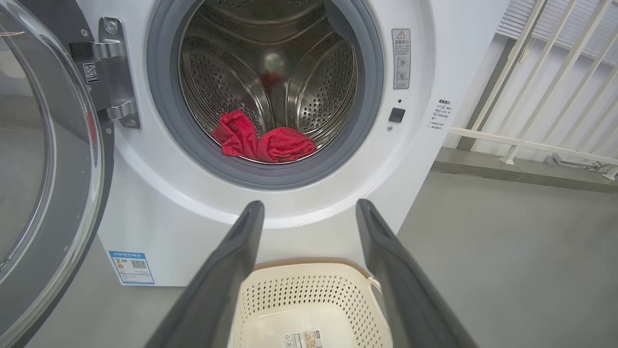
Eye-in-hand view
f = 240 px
Is the surface at column 446, row 24 nearer the camera than the surface at column 423, row 148, or is it the reverse? surface at column 446, row 24
From the camera's point of view, is the surface at column 383, row 94 more than 0.24 meters away? yes
Find the depth of the surface at column 512, row 65. I need it in metres. 1.213
How far is the surface at column 119, row 281 from me, looking through this camera in metres? 0.537
